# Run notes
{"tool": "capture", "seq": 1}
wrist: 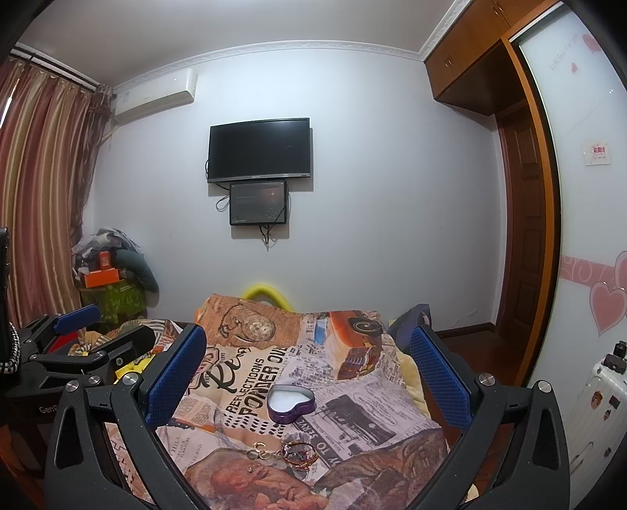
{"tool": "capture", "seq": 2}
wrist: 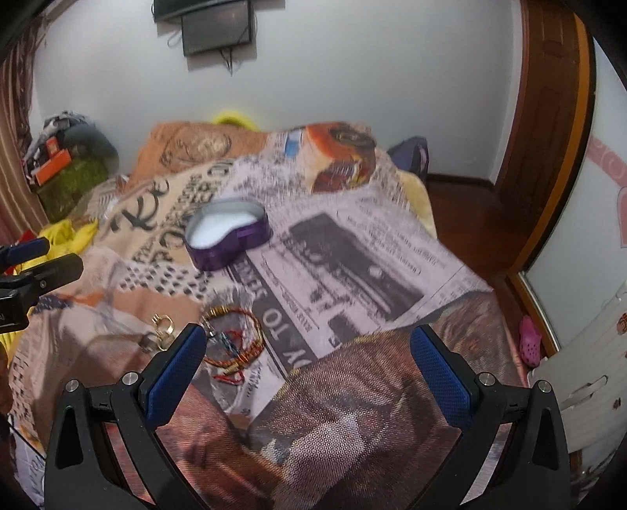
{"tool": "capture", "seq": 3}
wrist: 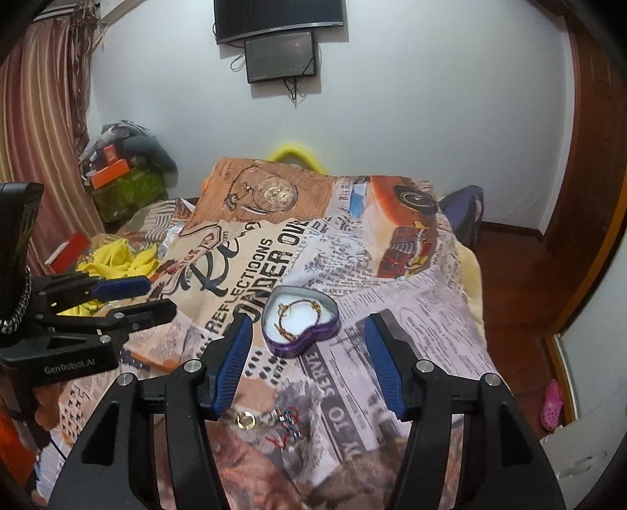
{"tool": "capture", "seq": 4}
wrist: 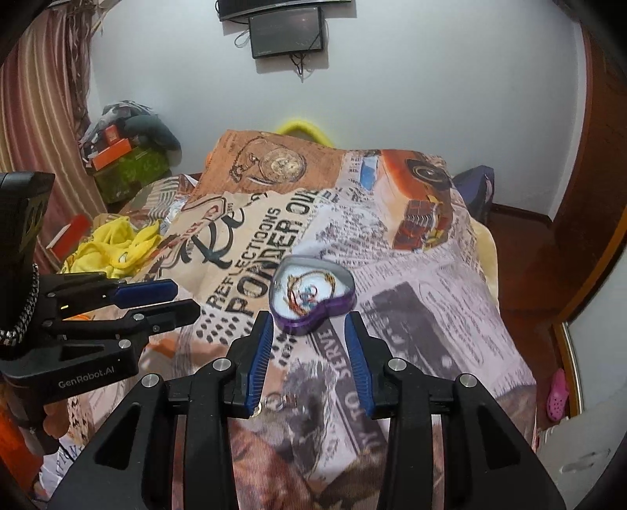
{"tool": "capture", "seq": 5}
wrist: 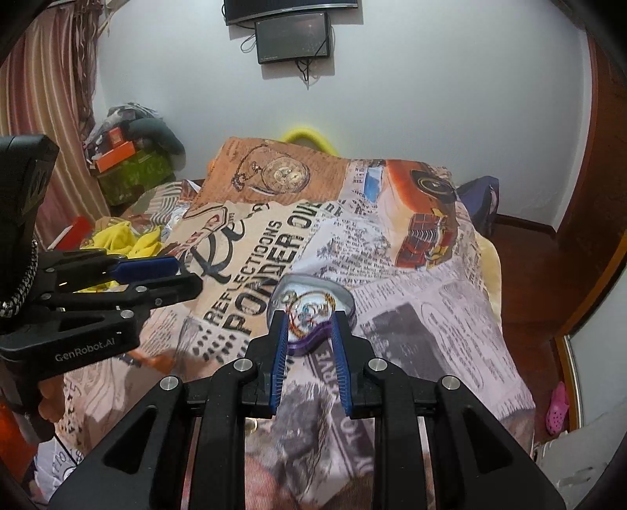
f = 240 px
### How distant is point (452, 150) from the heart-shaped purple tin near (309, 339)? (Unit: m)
roughly 1.46 m

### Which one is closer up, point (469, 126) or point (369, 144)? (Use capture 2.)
The closer one is point (369, 144).

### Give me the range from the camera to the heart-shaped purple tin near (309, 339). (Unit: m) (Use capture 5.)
Close to 0.24 m.

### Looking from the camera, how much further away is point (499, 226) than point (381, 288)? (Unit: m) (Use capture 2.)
Around 1.06 m deeper.

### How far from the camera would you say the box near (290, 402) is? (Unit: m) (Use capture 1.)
Approximately 0.43 m.

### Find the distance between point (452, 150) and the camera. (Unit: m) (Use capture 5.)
The depth is 1.15 m.

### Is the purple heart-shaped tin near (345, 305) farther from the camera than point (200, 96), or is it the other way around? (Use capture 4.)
Point (200, 96) is the farther one.

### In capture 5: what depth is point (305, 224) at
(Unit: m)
Estimated at 0.41 m.

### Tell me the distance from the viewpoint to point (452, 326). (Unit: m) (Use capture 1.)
1.77 m.

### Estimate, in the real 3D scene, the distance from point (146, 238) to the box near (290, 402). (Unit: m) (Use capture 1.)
They're about 1.83 m apart.

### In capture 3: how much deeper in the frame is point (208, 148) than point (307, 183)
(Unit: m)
I'd say 0.65 m.

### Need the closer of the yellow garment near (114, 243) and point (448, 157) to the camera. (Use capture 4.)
The closer one is the yellow garment near (114, 243).

